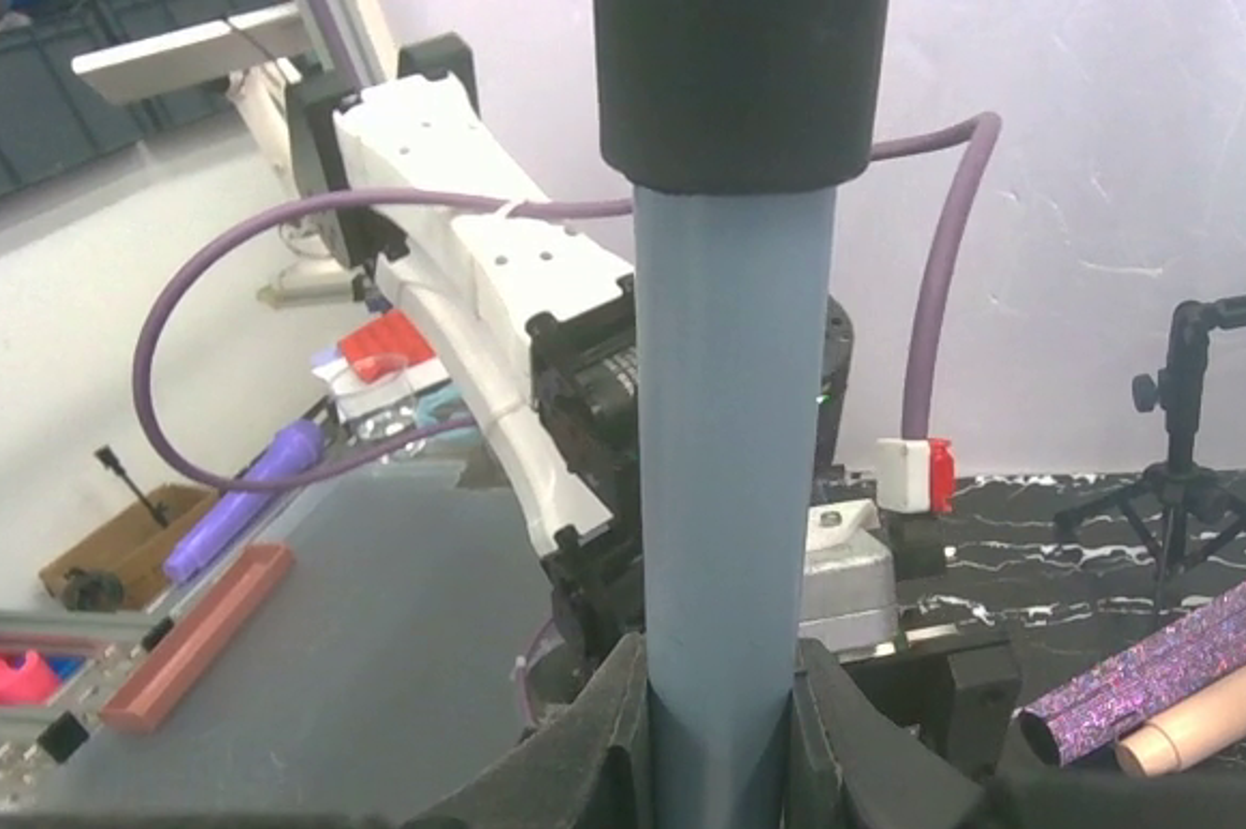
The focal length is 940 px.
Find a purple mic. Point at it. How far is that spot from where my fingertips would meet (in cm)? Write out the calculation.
Where the fingertips would meet: pixel (726, 644), depth ≈ 14.9 cm
Purple mic: pixel (1143, 677), depth ≈ 51.4 cm
Forward = object depth - fingertip depth = 51.4 - 14.9 = 36.5 cm
Right of the fingertips ≈ 22.6 cm
Down from the fingertips ≈ 6.5 cm
Straight-line distance = √(forward² + right² + down²) = √(36.5² + 22.6² + 6.5²) = 43.4 cm
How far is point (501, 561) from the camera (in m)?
0.804
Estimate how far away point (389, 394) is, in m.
1.055
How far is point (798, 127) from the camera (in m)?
0.078
